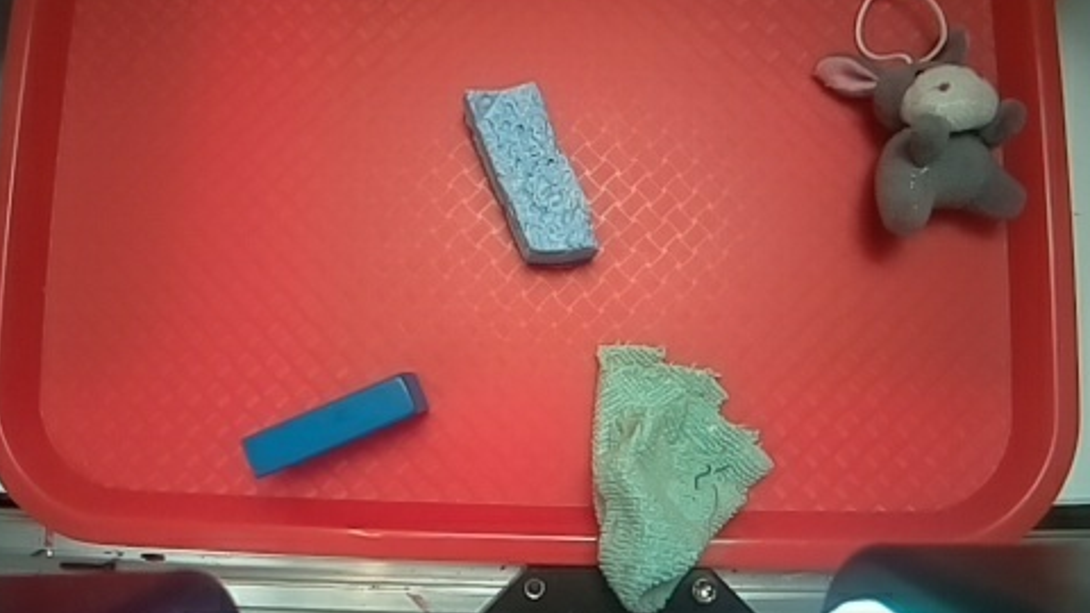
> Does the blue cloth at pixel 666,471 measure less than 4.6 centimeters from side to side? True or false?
False
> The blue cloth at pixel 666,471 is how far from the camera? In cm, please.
26.8 centimeters
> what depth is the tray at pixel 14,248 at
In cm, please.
28.2 centimeters
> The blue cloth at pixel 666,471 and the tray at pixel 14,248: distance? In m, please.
0.262 meters
